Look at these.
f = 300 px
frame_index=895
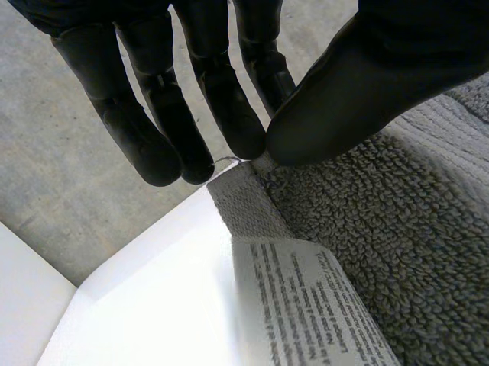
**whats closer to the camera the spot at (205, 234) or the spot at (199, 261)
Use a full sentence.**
Weighing the spot at (205, 234) against the spot at (199, 261) for camera distance, the nearer is the spot at (199, 261).

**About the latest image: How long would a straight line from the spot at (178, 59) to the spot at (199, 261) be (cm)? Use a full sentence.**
Going straight from the spot at (178, 59) to the spot at (199, 261) covers 35.6 cm.

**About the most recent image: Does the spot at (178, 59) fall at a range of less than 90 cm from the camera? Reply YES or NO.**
YES

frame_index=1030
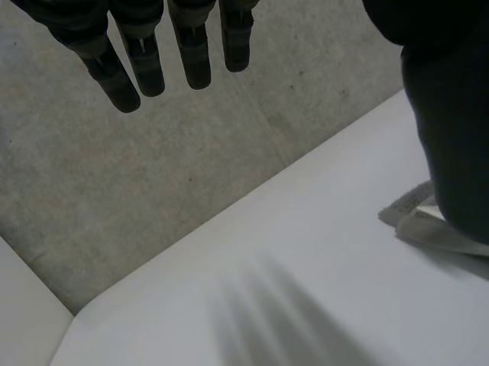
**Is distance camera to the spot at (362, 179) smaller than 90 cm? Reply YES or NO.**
YES

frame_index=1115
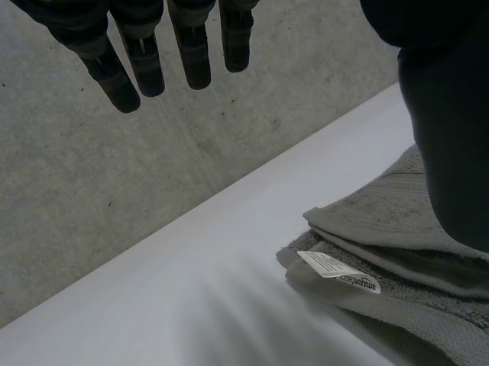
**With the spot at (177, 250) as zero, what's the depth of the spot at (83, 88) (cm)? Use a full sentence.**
Relative to the spot at (177, 250), the spot at (83, 88) is further back by 10.3 cm.

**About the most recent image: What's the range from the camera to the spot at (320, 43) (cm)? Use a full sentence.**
Seen from the camera, the spot at (320, 43) lies at a depth of 77.7 cm.

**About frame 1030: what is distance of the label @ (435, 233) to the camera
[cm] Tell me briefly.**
Measured from the camera, the label @ (435, 233) is 22.8 cm away.

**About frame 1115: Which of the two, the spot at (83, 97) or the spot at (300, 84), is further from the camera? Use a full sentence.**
Out of the spot at (83, 97) and the spot at (300, 84), the one further from the camera is the spot at (300, 84).

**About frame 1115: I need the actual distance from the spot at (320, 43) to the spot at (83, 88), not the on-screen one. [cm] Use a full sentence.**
A string stretched from the spot at (320, 43) to the spot at (83, 88) would measure 57.7 cm.

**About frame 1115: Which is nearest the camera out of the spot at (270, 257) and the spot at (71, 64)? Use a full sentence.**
Of the spot at (270, 257) and the spot at (71, 64), nearest the camera position is the spot at (270, 257).

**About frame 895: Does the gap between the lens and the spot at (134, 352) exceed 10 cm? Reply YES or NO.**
YES

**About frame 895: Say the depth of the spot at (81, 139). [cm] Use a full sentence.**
In camera coordinates, the spot at (81, 139) has a depth of 49.2 cm.

